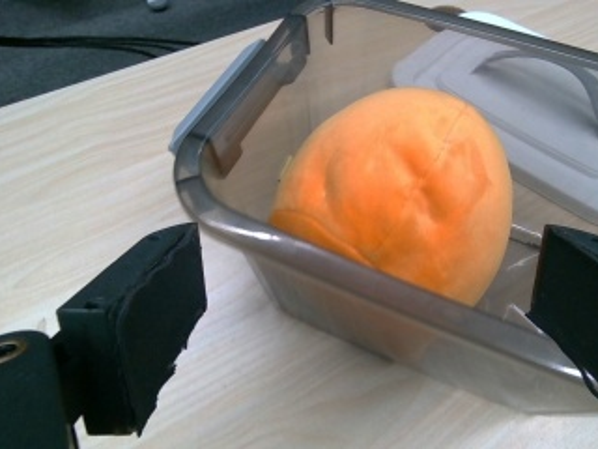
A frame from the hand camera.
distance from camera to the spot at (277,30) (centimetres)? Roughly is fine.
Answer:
That's 21 cm.
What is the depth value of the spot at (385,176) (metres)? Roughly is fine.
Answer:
It's roughly 0.18 m from the lens.
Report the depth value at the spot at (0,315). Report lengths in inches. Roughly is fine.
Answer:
Depth: 11 in.
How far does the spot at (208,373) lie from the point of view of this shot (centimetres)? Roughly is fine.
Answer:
Its depth is about 25 cm.
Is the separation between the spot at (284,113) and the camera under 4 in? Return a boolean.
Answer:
False
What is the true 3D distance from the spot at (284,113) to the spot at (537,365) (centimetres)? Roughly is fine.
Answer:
Roughly 17 cm in a straight line.
